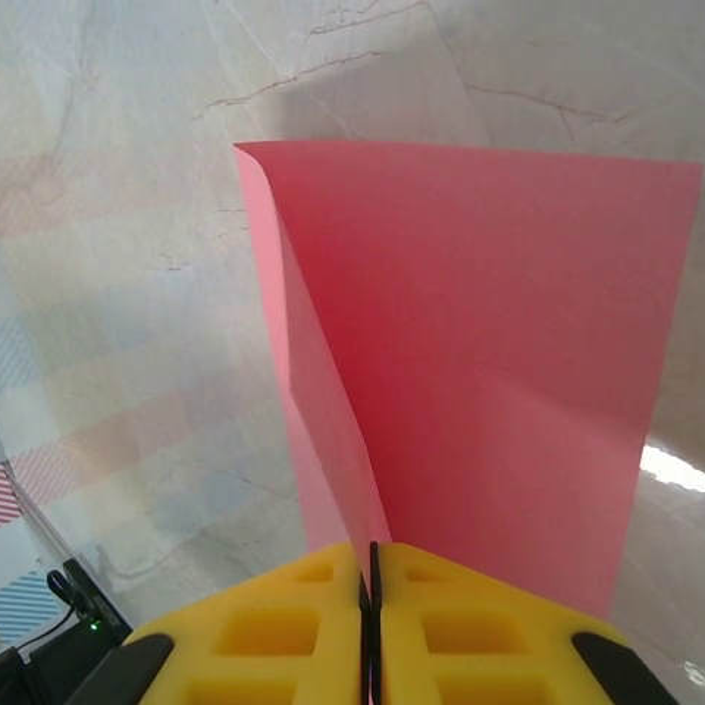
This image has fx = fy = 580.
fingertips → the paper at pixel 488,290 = 0.054m.
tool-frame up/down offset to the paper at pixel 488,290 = 0.036m up.
